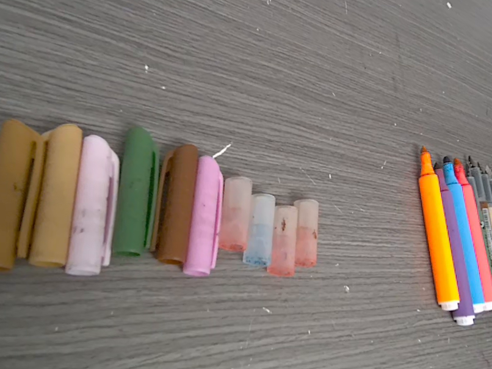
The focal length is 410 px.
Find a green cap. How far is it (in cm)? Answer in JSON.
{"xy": [139, 162], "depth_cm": 19.6}
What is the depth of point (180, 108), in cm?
22.9
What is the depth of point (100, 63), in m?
0.210
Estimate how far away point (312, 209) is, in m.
0.248
